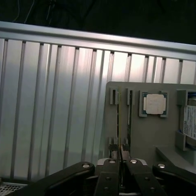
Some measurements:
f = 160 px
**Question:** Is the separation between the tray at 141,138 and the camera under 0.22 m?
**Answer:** no

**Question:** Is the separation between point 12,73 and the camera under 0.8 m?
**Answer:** yes

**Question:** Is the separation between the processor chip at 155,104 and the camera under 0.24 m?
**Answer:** no

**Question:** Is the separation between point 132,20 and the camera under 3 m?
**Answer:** yes

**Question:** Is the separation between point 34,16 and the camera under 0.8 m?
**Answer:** no

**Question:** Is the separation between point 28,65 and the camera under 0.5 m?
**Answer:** yes

